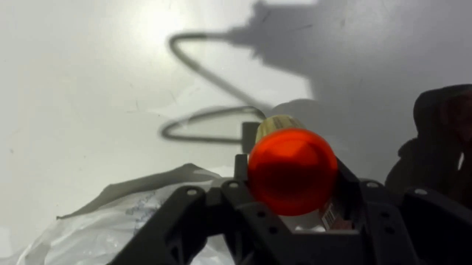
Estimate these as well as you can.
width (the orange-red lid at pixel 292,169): 1.9 inches
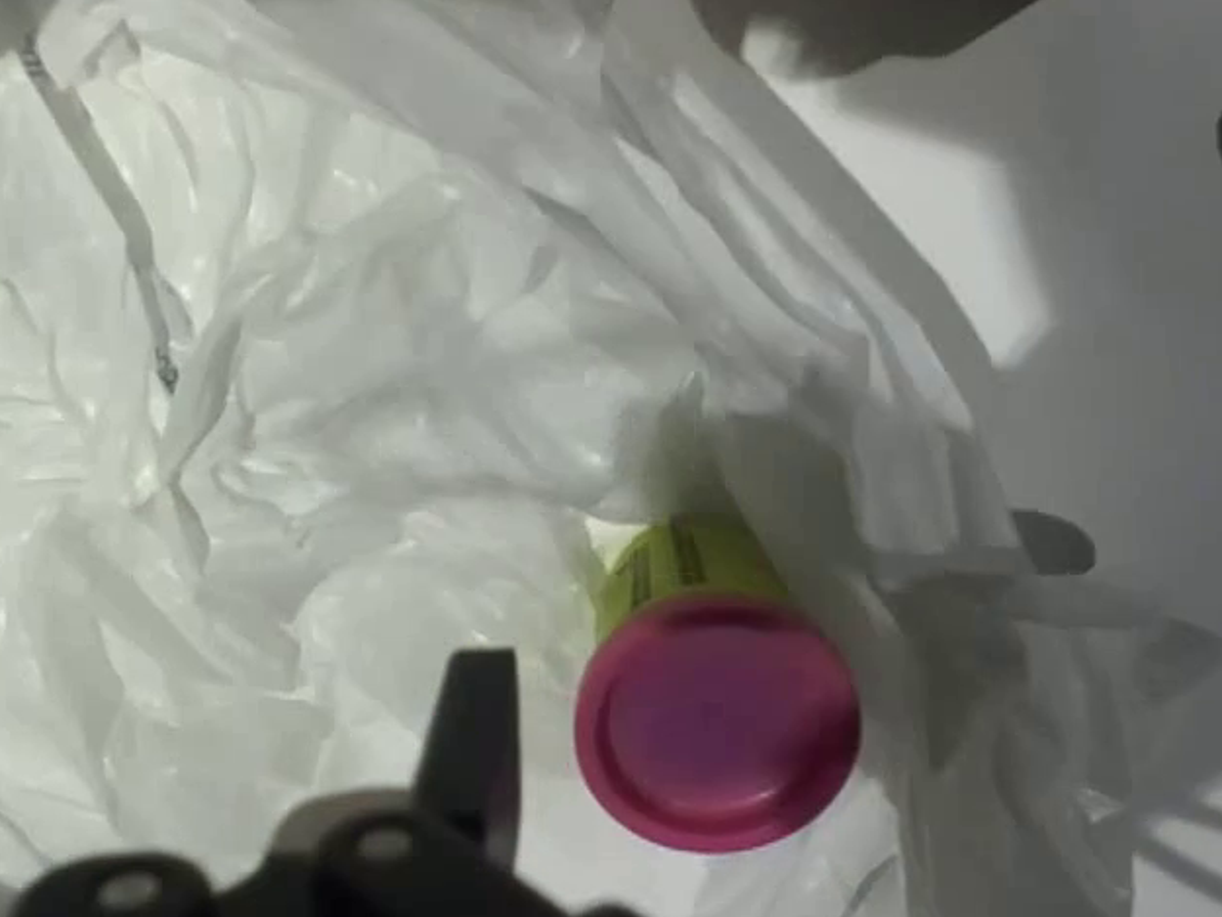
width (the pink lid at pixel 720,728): 1.9 inches
